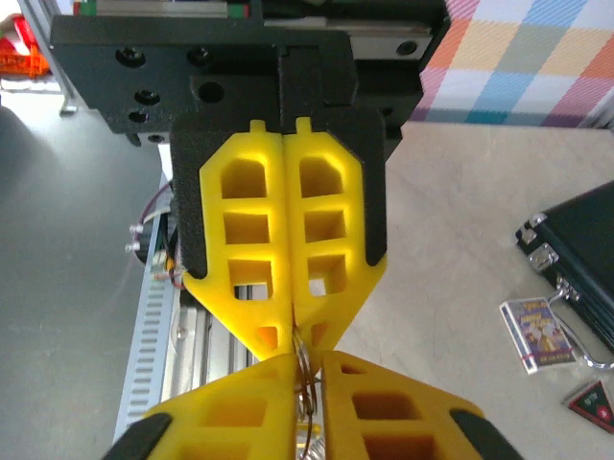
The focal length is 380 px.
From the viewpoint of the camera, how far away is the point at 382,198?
94mm

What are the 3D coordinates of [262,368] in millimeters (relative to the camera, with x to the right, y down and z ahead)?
(-9, 30, 81)

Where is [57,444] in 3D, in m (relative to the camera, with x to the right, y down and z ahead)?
(-0.240, 0.208, 0.365)

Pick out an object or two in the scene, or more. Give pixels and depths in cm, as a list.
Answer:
- case [576,244]: 48.7 cm

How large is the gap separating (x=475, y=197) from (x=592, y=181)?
0.781ft

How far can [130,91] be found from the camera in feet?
0.325

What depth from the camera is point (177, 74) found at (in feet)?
0.310

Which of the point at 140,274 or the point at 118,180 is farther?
the point at 118,180

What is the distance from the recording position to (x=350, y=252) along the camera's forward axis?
0.093 metres

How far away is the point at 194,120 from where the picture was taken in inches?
3.45

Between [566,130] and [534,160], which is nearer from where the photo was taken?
[534,160]

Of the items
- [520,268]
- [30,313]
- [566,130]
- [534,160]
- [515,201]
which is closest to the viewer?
[30,313]

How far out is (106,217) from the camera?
0.512 metres

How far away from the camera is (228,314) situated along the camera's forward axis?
0.293 feet

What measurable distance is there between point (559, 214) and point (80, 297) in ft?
2.076

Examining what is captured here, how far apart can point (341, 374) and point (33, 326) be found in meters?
0.472

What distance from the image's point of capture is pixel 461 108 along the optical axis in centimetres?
75.0

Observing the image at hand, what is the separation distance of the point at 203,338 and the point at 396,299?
245 mm
